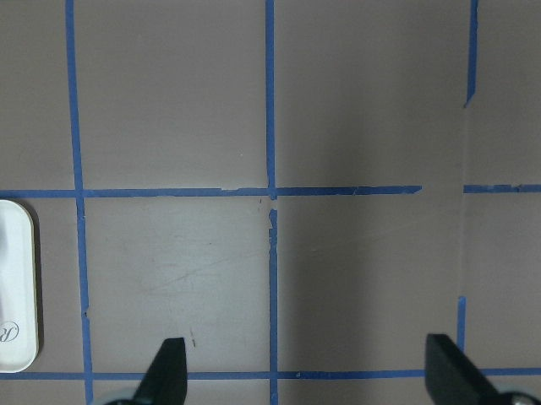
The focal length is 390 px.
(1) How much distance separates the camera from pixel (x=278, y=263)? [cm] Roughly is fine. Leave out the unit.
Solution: 50
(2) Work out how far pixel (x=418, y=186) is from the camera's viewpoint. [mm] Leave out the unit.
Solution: 487
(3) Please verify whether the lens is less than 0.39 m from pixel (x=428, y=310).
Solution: No.
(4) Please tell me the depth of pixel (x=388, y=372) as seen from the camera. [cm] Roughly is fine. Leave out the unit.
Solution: 51
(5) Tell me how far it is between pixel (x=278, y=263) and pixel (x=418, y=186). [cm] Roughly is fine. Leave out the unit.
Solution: 20
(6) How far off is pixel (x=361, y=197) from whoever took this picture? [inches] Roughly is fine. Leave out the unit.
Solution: 19
